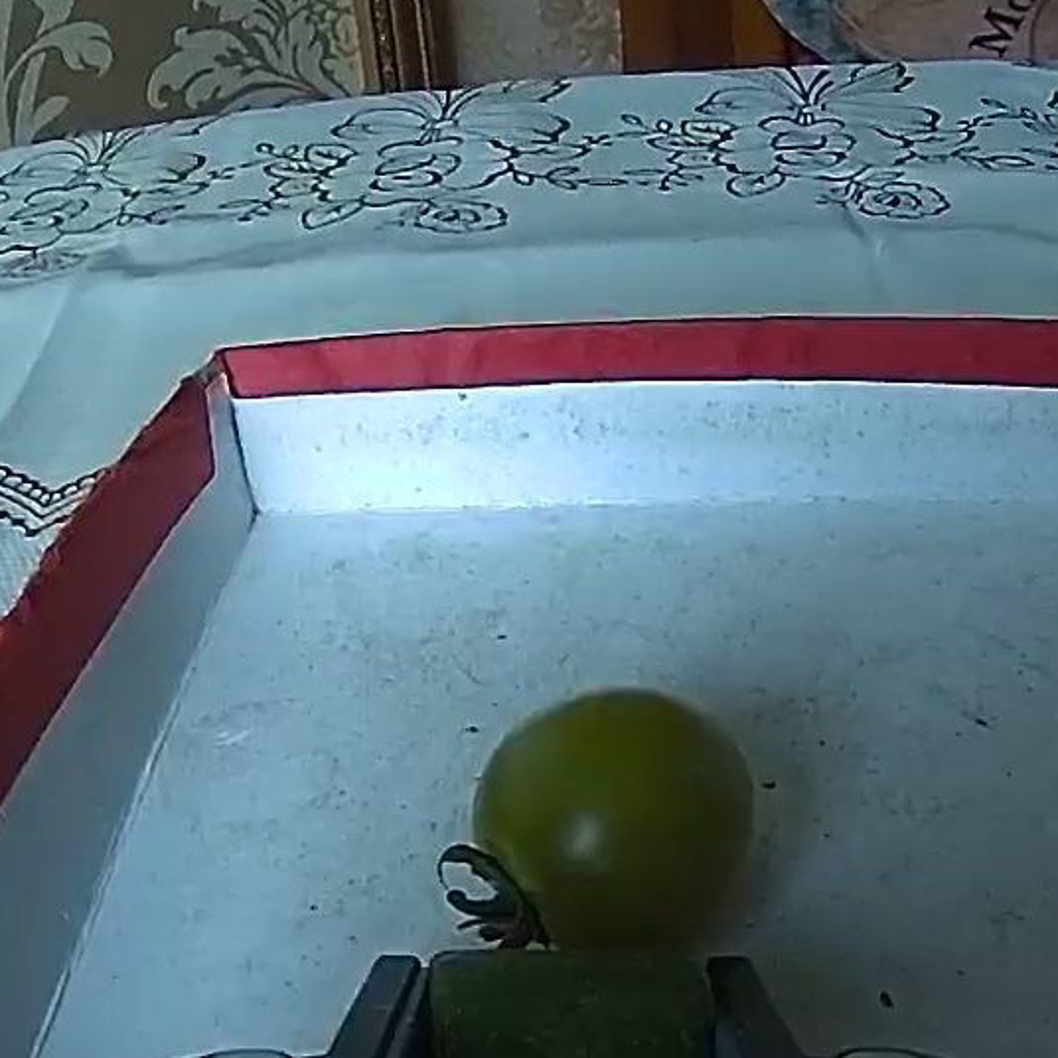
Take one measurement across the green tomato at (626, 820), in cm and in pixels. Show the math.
Actual span ≈ 3.4 cm
Endpoints: (472, 820), (753, 820)
Span in the image = 753 - 472 = 281 px
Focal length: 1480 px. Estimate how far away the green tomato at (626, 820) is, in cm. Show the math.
Distance from the camera = focal length · actual span / span in the image = 1480 · 3.4 / 281 = 17.9 cm
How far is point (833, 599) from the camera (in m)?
0.243
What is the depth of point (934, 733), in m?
0.216
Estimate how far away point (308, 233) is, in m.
0.398
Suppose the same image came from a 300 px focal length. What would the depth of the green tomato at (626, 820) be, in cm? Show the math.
Distance from the camera = focal length · actual span / span in the image = 300 · 3.4 / 281 = 3.6 cm
